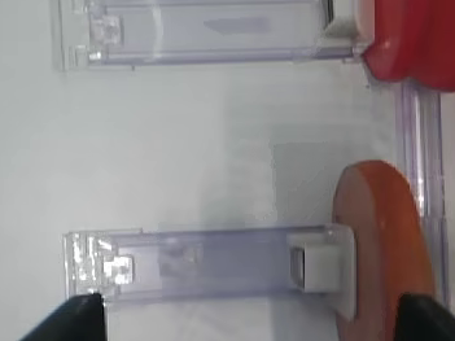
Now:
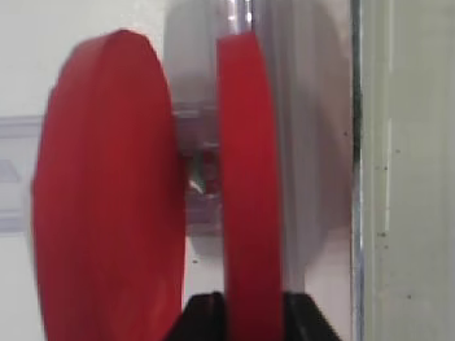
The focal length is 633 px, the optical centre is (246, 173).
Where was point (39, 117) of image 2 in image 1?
out of view
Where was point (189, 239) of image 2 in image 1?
[365, 71]
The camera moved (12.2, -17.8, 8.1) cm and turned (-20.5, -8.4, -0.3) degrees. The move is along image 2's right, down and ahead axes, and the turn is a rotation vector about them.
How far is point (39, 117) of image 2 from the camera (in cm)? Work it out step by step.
In image 1: out of view, so can't triangulate
Estimated depth ≈ 17.8 cm
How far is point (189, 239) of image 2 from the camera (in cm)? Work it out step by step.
In image 1: (365, 71)
Lens distortion: small
Without the rotation = (365, 71) rotated by (20.5, 8.4, 0.3) degrees = (491, -198)
Shift in y = -198 - 239 = -437 px
Pixels from centre = -198 - 173 = -371 px
Depth = (focal length * move down - pixels from centre * move ahead) / shift = (633 * (-17.8) - (-371) * 8.1) / (-437) = (-11267.4 - (-3005.1)) / (-437) = -8262.3 / (-437) = 18.9 cm
